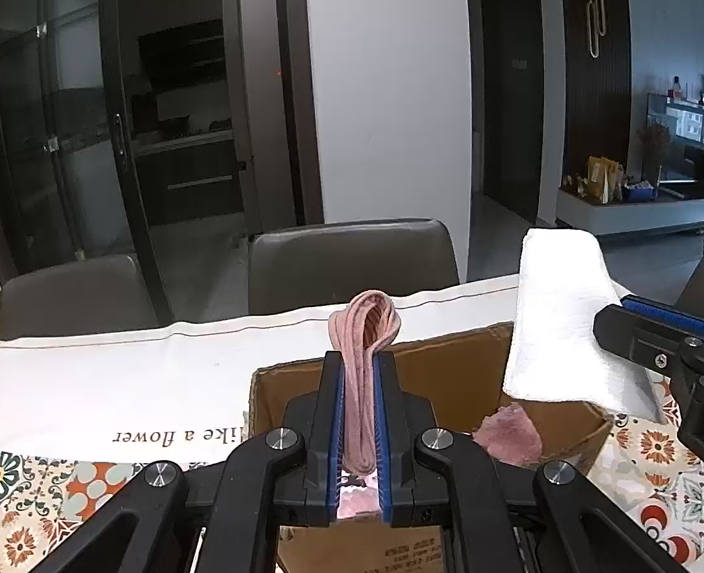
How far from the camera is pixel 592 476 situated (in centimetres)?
32.1

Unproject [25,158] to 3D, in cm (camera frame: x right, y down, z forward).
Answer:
(-140.5, -51.5, 119.0)

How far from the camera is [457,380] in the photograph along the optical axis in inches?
13.59

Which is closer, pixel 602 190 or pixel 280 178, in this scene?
pixel 280 178

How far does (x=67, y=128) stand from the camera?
3.894 feet

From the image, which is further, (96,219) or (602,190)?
(602,190)

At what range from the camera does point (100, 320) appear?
631 millimetres

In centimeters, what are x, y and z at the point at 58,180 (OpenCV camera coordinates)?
(-122.0, -41.7, 126.0)

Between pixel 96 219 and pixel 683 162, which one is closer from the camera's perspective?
pixel 96 219

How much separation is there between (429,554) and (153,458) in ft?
1.069

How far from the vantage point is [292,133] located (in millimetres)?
1312

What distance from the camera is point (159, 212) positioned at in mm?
3155

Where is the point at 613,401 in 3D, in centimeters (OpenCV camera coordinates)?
(10.1, 4.6, 12.4)

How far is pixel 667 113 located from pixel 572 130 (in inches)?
40.70

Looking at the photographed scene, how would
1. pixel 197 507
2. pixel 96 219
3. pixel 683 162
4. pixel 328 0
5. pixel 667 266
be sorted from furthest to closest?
pixel 683 162, pixel 667 266, pixel 96 219, pixel 328 0, pixel 197 507

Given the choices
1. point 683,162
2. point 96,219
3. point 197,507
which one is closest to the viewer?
point 197,507

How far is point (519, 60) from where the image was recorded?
2.509m

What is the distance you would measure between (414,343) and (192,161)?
3238mm

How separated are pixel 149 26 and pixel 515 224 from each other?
3.505 meters

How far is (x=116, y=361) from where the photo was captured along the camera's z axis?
0.547 m

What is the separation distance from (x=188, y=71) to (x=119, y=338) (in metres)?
3.140

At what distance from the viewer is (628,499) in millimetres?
283

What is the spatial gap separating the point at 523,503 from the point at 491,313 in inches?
22.79
